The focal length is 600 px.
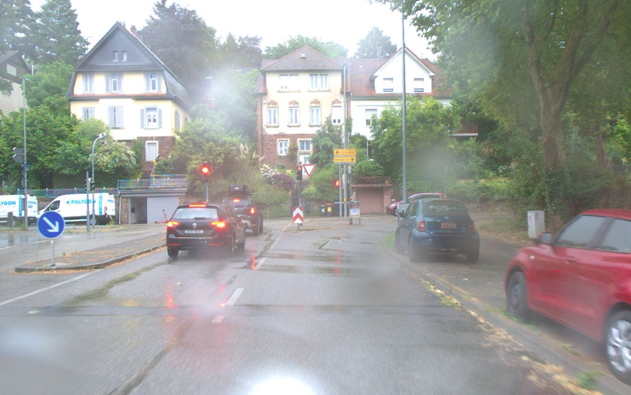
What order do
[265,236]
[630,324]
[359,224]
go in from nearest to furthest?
[630,324]
[265,236]
[359,224]

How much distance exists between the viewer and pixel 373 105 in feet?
195

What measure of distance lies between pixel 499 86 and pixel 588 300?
806 inches

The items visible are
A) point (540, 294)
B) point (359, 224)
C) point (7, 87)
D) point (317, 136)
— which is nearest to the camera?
point (540, 294)

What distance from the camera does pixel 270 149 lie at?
5950 centimetres

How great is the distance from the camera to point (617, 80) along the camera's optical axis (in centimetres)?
2372

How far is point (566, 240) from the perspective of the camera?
22.3ft

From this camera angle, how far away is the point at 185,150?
51.8 meters

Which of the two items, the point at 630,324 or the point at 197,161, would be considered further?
the point at 197,161

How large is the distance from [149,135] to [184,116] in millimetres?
6569

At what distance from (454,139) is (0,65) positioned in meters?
37.9

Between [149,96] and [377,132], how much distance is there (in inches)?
884

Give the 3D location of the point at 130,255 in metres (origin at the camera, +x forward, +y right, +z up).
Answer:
(15.87, -4.86, -1.45)

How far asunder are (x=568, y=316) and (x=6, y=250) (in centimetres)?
1177

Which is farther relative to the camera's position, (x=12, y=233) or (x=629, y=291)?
(x=12, y=233)

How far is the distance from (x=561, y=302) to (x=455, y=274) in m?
5.34

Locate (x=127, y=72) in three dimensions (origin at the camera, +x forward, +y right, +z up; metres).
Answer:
(59.52, -18.45, 11.68)

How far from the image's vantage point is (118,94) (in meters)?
59.2

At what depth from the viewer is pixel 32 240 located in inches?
533

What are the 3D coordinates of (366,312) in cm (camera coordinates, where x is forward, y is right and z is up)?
(823, 70, -151)

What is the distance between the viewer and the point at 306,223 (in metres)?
29.7

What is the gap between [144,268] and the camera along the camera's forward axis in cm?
1415

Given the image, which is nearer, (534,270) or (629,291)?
(629,291)
